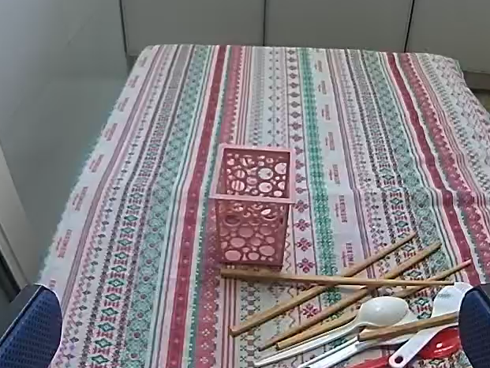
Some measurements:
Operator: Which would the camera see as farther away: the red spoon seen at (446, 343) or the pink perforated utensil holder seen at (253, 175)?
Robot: pink perforated utensil holder
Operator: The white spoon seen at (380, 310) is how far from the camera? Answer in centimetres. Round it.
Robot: 44
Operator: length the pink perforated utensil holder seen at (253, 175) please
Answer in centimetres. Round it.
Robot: 12
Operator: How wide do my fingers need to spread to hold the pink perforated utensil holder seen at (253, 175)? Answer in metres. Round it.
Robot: 0.07
